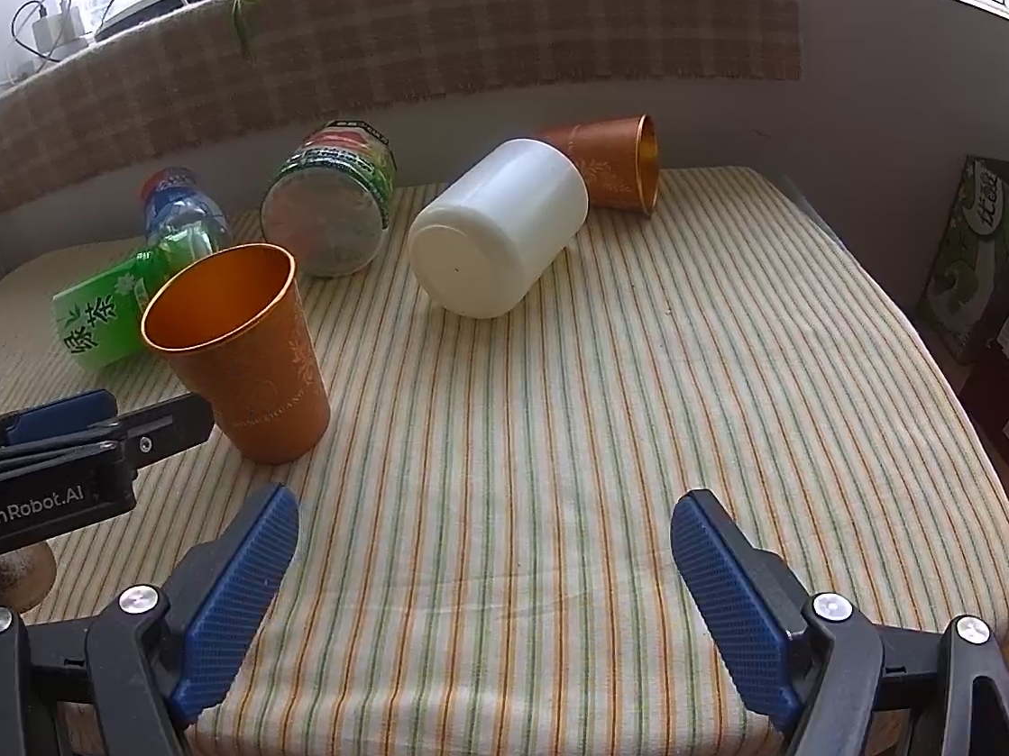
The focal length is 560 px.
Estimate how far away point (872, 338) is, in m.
0.267
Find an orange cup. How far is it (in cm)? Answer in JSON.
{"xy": [247, 339], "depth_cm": 20.1}
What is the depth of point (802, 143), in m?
0.480
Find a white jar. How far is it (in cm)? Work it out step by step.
Pixel: (508, 216)
Opposite edges: (458, 180), (539, 275)
Size in the image = √((539 − 458)² + (275 − 180)²) = 125 px
True size ≈ 6.9 cm
Depth = focal length × true size ÷ size in the image = 560 × 6.9 ÷ 125 = 30.9 cm
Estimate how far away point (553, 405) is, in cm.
26.4
